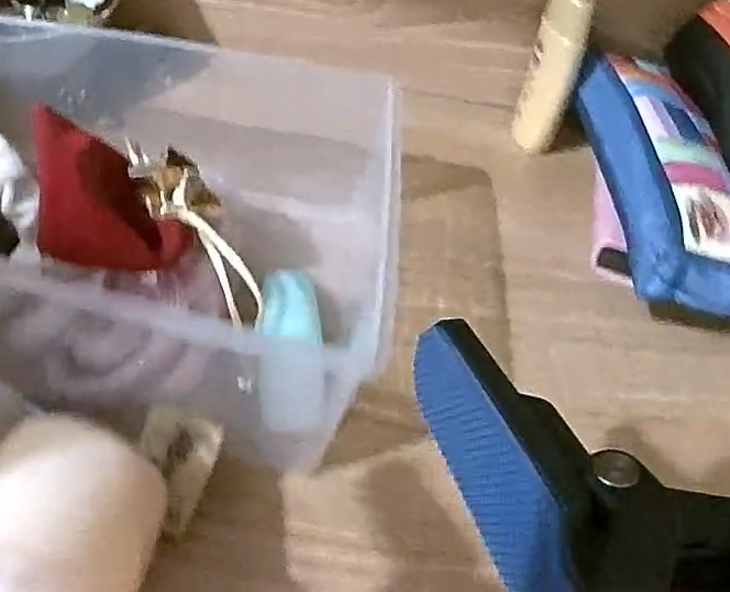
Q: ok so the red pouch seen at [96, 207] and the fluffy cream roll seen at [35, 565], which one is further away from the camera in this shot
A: red pouch
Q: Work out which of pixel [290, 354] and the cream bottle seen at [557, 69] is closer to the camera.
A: pixel [290, 354]
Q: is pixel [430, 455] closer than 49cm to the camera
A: yes
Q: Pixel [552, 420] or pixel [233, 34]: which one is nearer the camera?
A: pixel [552, 420]
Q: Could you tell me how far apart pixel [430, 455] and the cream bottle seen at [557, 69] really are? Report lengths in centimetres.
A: 23.2
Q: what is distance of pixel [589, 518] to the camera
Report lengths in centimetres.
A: 7.9
